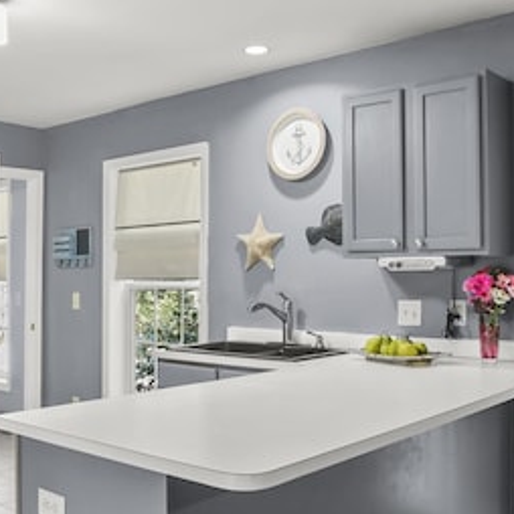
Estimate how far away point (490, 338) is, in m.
3.209
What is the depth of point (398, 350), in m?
3.188
